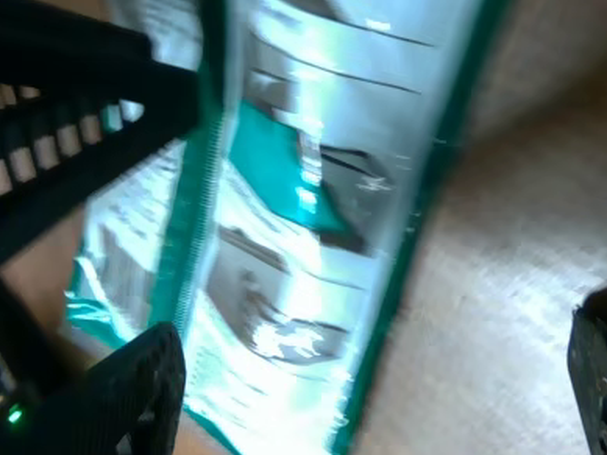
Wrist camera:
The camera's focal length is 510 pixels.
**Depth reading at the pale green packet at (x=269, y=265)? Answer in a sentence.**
Its depth is about 15.0 centimetres.

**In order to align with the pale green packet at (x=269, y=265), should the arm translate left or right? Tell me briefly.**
Left.

